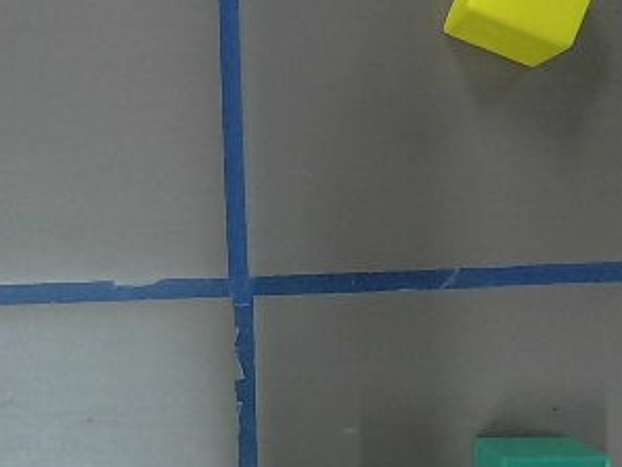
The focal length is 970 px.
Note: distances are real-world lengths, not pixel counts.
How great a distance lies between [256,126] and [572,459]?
21.4 cm

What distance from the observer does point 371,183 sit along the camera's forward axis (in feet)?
1.601

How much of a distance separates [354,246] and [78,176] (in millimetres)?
141

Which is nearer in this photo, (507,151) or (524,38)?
(524,38)

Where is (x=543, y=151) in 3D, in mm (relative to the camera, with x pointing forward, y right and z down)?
(497, 112, -39)

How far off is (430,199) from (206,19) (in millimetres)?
141

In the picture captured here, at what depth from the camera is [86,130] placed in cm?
47.4

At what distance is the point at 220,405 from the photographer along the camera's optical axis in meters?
0.479

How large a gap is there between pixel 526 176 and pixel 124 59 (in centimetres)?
20.5

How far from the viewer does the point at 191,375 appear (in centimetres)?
47.7

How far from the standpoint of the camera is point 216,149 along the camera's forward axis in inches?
18.92

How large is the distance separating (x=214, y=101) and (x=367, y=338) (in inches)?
5.47

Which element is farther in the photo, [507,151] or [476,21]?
[507,151]

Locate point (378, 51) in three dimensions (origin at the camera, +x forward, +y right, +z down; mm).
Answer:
(489, 32, -88)

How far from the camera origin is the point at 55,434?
18.50 inches

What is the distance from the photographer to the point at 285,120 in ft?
1.589

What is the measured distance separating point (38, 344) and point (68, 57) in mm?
142

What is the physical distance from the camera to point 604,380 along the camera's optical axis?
0.498 meters

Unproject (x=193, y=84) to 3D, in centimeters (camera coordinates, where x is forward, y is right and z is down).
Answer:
(48.0, -5.8, -7.3)

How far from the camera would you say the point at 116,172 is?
18.71 inches

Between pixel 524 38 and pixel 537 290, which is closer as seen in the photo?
pixel 524 38
